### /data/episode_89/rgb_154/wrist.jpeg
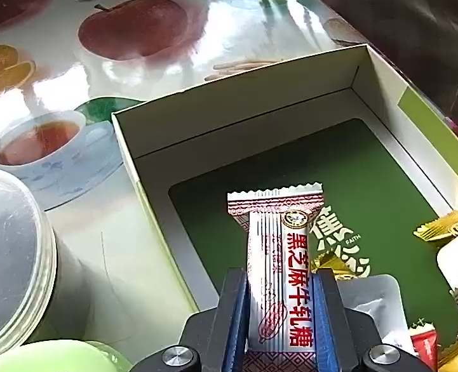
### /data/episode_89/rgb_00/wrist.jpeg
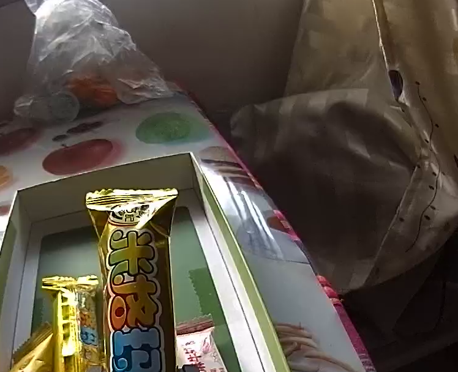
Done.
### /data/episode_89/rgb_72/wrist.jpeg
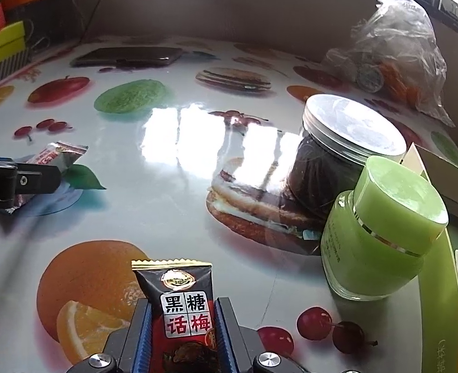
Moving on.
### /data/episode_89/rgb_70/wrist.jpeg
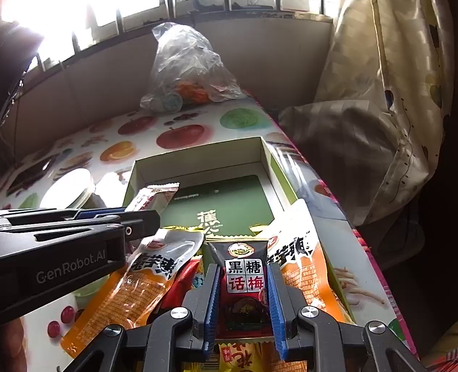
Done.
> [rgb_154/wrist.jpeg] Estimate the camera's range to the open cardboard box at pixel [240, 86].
The camera is 191 mm from the open cardboard box at pixel [240, 86].
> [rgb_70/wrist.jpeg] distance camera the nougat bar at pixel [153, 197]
It's about 160 mm away.
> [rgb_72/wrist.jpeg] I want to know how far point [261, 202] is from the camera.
That's 181 mm.
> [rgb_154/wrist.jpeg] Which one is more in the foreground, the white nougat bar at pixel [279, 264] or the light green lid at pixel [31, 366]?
The light green lid sits closer.
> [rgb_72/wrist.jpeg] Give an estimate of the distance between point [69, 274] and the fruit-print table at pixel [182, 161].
That's roughly 112 mm.
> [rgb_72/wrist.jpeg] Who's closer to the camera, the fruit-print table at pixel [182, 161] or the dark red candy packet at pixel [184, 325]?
Looks like the dark red candy packet.
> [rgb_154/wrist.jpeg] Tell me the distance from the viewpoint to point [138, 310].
It's 160 mm away.
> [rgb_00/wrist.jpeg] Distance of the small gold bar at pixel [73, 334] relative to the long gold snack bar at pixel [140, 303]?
89 mm
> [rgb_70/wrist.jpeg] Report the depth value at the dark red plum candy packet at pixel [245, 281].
Around 106 mm.
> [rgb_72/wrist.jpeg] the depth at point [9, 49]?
Roughly 369 mm from the viewpoint.
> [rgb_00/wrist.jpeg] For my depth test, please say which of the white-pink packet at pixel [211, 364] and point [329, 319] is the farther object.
Point [329, 319], by depth.
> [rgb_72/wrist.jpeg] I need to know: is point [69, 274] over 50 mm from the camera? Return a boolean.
true
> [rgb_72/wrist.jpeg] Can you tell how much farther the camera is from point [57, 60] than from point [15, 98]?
Estimated 115 mm.
